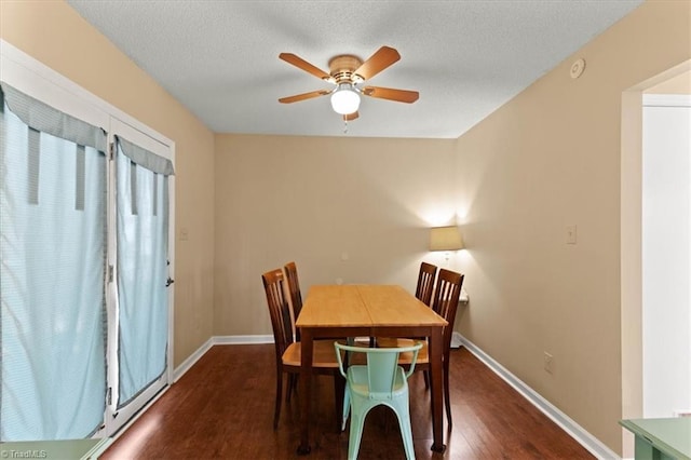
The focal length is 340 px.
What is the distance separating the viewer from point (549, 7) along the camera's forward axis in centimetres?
178

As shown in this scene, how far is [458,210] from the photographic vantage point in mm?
4219

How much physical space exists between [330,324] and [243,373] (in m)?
1.71

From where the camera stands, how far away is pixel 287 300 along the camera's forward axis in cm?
267

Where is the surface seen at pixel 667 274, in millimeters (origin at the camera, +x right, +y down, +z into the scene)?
(1851, 257, 1937)

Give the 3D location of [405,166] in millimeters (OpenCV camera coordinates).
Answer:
(755, -795, 4246)

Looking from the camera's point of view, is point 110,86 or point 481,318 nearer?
point 110,86

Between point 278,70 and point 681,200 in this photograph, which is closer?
point 681,200

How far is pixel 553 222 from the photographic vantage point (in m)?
2.42

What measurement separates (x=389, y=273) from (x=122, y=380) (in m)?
2.85

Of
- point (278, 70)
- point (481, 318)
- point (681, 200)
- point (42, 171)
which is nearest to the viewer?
point (42, 171)

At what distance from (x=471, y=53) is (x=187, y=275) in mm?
3084

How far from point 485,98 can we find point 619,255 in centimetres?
175

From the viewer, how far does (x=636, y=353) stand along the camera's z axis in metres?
1.86

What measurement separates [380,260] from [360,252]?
10.9 inches

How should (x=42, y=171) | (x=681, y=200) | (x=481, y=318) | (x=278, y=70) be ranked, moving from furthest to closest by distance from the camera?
(x=481, y=318)
(x=278, y=70)
(x=681, y=200)
(x=42, y=171)

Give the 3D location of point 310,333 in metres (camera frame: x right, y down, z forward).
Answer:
(-0.20, 0.59, 1.93)

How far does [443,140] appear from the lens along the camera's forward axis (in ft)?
14.0

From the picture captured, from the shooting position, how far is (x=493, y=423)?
230 centimetres

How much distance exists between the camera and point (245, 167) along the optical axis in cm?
405

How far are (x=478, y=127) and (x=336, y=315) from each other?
271cm

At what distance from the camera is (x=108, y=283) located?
210 centimetres

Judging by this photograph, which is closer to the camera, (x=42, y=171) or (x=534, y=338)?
(x=42, y=171)
